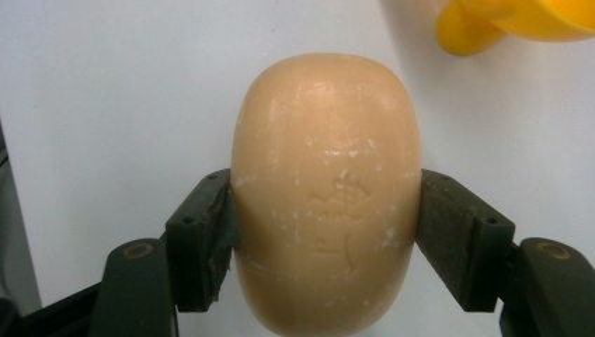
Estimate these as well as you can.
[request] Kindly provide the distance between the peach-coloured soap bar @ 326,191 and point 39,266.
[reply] about 15.3 cm
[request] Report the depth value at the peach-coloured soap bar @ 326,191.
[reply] about 7.8 cm
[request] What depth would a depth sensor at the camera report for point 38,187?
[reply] about 14.7 cm
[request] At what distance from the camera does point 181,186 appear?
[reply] about 15.0 cm
